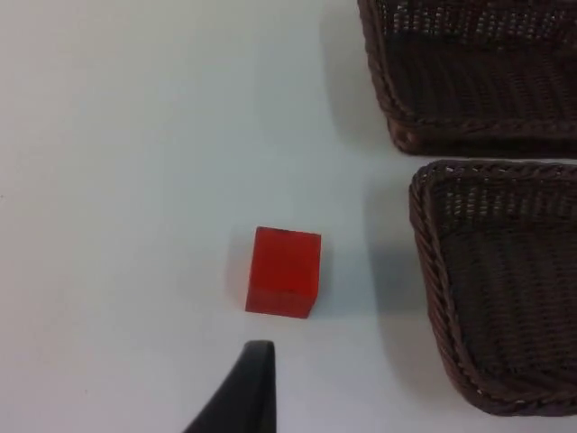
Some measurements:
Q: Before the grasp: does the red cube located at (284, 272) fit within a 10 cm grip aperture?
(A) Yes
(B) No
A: (A)
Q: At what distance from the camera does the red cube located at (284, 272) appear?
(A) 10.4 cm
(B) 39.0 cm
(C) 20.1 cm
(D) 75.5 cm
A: (B)
